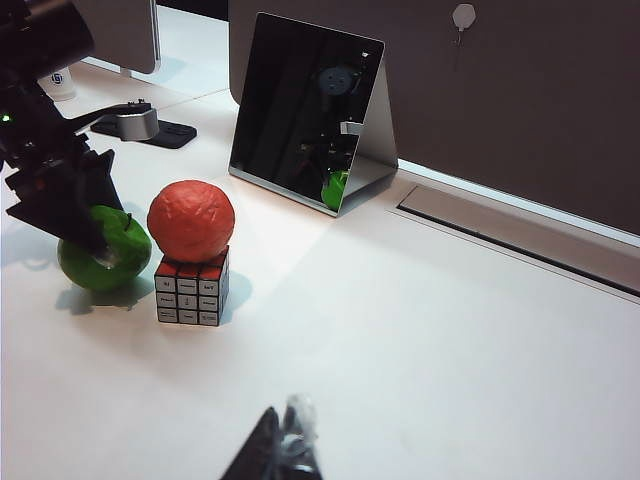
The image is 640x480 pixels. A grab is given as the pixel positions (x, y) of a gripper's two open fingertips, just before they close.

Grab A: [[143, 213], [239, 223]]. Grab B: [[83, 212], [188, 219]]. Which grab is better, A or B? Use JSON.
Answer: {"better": "A", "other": "finger_hits_object"}

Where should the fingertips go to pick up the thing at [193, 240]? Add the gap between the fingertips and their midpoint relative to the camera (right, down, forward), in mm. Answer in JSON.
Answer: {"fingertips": [[139, 216], [242, 220]], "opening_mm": 89, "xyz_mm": [-122, -18, 412]}

